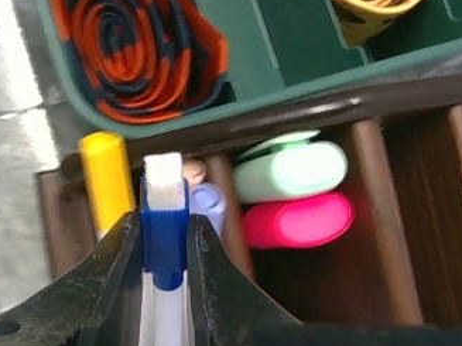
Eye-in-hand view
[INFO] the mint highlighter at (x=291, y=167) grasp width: 1.9 cm
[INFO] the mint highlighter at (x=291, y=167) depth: 15.8 cm
